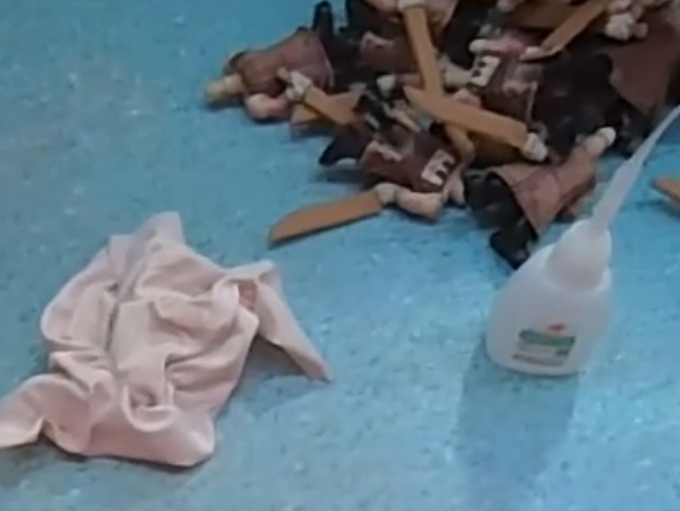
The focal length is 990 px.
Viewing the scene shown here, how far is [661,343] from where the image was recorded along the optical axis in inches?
13.77

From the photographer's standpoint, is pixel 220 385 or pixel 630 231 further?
pixel 630 231

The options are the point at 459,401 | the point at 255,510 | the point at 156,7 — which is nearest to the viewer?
the point at 255,510

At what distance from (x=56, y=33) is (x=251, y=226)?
124mm

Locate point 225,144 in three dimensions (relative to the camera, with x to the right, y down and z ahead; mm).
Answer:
(-44, -42, 378)

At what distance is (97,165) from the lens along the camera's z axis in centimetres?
36.7

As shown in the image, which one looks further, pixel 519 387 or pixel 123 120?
pixel 123 120

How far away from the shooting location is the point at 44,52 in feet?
1.294

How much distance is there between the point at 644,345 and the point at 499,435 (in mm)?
65

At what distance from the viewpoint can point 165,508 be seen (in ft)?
0.972

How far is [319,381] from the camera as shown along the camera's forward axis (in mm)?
327

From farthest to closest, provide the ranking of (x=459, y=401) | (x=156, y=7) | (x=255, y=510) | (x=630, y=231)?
(x=156, y=7) > (x=630, y=231) > (x=459, y=401) > (x=255, y=510)

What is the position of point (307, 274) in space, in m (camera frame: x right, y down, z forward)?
(-0.012, 0.007, 0.349)

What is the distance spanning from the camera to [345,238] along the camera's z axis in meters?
0.362

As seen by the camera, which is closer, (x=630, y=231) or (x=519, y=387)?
(x=519, y=387)

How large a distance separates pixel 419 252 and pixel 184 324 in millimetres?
99

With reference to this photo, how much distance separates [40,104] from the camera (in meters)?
0.380

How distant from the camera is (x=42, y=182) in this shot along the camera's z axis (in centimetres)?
35.9

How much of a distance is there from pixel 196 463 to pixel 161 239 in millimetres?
71

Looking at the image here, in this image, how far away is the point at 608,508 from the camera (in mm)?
313

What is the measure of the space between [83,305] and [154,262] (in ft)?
0.085

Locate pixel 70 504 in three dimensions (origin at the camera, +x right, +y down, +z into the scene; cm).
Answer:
(-8.1, 7.5, 29.4)

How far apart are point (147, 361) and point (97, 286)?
0.034 meters
